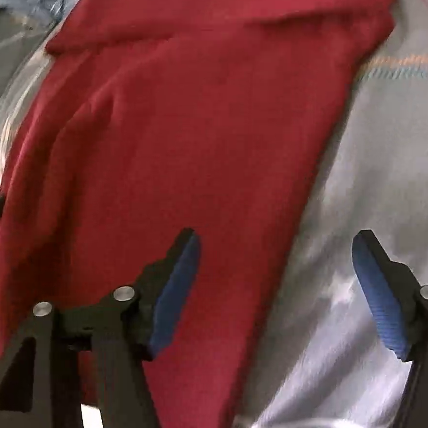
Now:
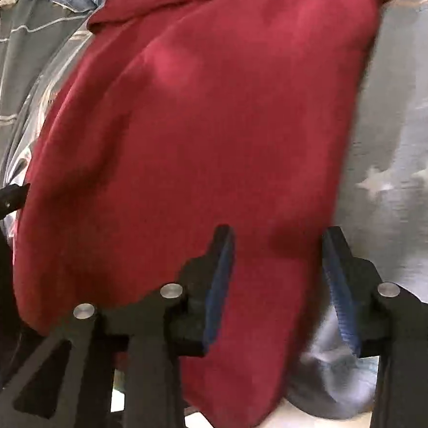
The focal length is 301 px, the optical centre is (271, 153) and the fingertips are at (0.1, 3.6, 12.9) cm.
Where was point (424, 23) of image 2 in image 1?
[407, 89]
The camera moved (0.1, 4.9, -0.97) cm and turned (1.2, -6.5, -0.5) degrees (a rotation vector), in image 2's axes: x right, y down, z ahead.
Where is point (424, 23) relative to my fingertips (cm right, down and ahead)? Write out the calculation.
Match in image 1: (407, 89)
Lens distortion: too large to triangulate
Depth ≈ 15.5 cm
Right of the camera ≈ 9.4 cm
Down from the camera ≈ -8.0 cm
From the fingertips = (right, down, depth) − fingertips = (9.4, -8.0, 15.5) − (0.1, 3.6, 12.9) = (9.3, -11.6, 2.6) cm
Between the fingers? no
